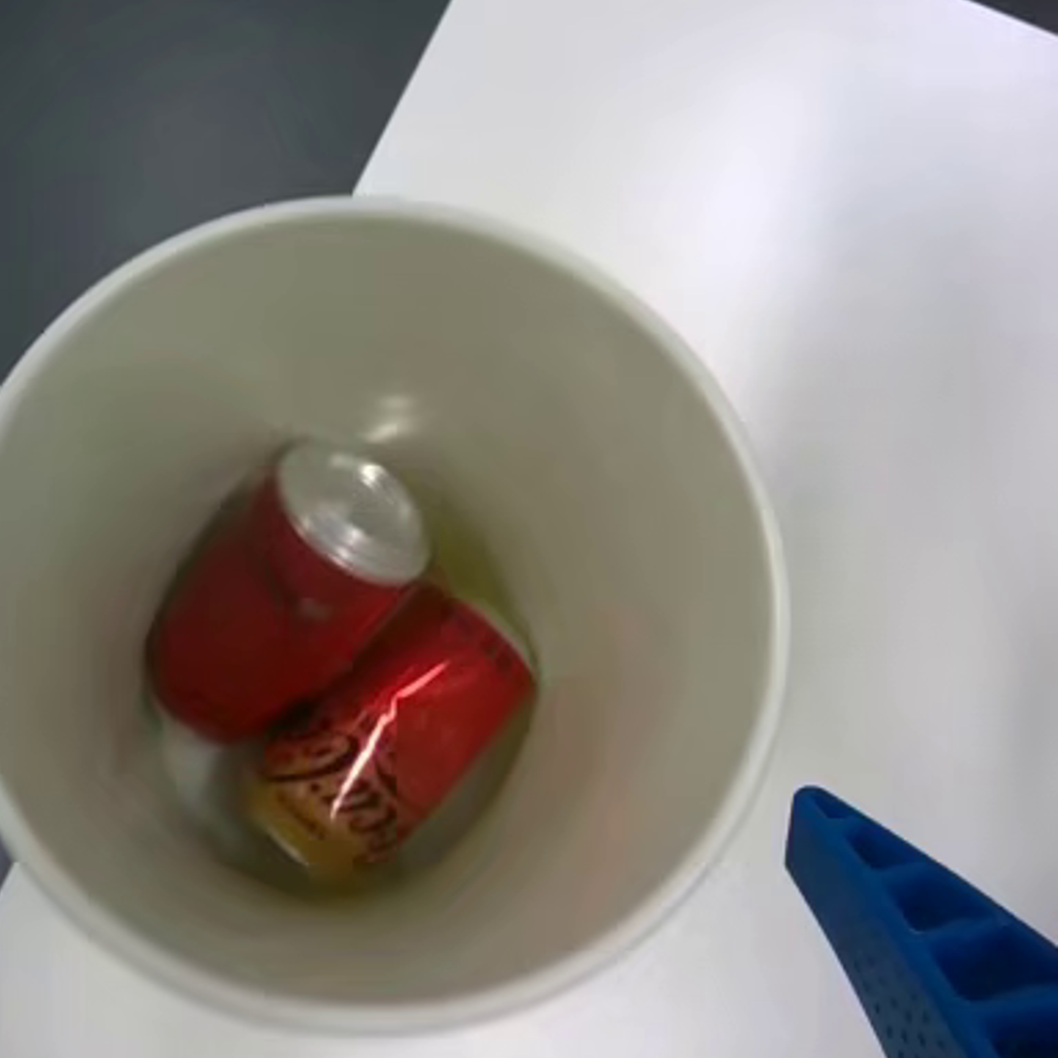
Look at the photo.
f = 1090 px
Prompt: What would a ruler say the can @ 439,684 is, lengthwise? [centimeters] Return JSON.
Response: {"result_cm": 11.6}

Prompt: What's the minimum gripper opening that fits around the can @ 439,684? [centimeters] Return JSON.
Response: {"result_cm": 5.7}

